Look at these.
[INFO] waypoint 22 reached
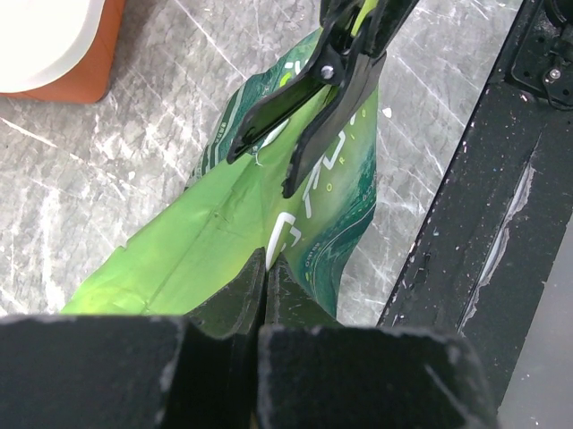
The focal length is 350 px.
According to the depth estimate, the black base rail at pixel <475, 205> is 316 millimeters from the camera.
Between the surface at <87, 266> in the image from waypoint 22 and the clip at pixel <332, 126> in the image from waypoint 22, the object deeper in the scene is the surface at <87, 266> in the image from waypoint 22.
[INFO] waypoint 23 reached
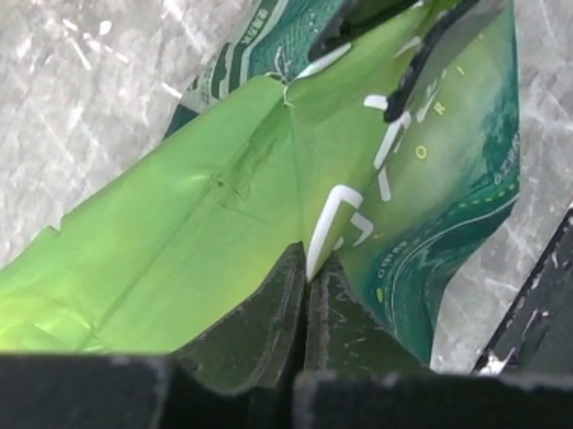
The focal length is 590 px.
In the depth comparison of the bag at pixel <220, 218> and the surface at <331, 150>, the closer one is the surface at <331, 150>.
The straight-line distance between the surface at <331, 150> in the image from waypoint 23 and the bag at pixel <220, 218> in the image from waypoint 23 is 49 millimeters.
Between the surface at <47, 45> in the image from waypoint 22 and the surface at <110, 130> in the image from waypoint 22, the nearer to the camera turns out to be the surface at <47, 45> in the image from waypoint 22.
